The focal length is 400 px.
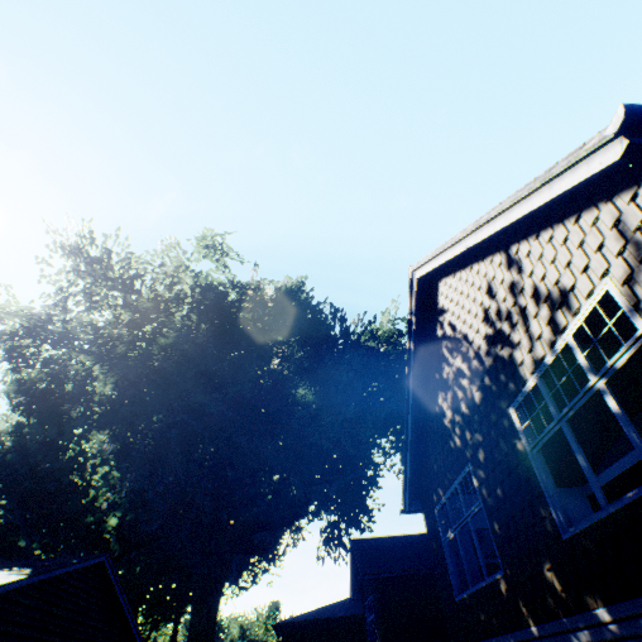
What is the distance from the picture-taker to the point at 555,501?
17.8ft

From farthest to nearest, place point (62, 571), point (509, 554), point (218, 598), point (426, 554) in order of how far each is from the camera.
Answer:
1. point (218, 598)
2. point (426, 554)
3. point (62, 571)
4. point (509, 554)

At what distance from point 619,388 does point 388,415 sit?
17870 mm

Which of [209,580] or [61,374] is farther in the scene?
[209,580]

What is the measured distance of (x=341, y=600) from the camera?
36220 mm

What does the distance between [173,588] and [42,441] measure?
43.2m

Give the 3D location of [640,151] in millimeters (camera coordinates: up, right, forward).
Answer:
(1643, 3106, 3844)

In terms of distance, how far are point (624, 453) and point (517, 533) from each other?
52.1ft

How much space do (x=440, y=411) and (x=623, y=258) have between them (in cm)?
625

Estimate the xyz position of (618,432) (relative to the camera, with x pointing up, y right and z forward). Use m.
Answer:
(-3.43, 9.09, 11.67)

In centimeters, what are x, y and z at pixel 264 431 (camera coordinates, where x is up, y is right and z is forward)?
(-688, -341, 2485)

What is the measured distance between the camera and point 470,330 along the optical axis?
8.08 m

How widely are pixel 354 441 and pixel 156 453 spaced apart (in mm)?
15288

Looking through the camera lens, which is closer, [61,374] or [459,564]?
[459,564]

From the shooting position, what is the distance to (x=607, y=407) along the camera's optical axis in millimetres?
11536

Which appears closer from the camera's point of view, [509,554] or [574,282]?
[574,282]

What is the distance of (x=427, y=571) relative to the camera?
18260 millimetres

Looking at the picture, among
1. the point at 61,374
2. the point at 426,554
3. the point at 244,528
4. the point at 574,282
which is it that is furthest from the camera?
the point at 244,528

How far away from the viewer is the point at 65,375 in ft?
73.4

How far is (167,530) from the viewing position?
19646 mm

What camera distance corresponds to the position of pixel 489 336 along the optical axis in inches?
287

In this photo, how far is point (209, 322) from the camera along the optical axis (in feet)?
87.3

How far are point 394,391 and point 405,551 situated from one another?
29.9ft
